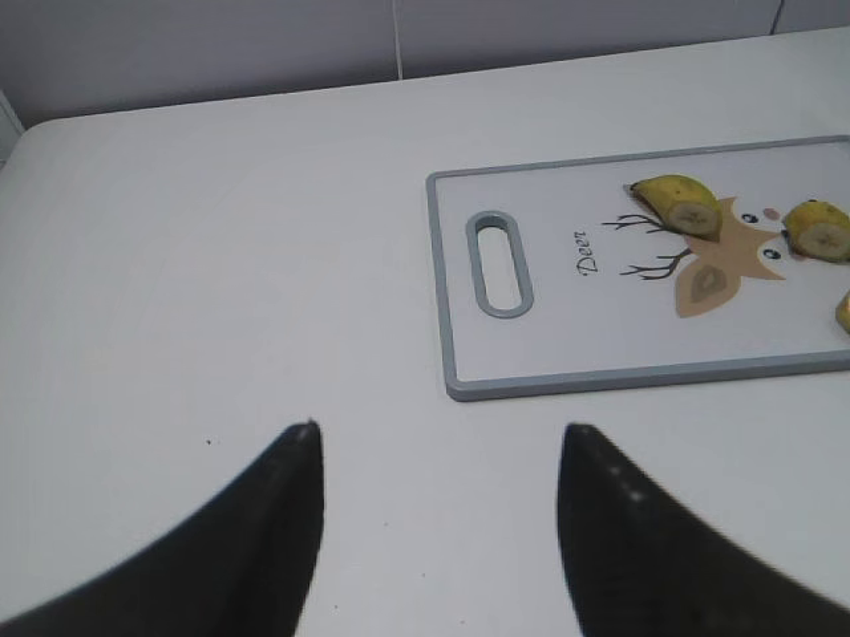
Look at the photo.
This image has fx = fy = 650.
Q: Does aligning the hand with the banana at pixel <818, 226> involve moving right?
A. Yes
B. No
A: A
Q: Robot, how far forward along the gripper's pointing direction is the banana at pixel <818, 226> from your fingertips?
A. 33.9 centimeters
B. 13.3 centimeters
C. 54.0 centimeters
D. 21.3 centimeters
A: A
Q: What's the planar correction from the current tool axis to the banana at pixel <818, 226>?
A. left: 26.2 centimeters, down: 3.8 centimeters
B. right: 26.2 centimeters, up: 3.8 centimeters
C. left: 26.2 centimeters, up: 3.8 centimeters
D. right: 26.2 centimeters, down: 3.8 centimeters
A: D
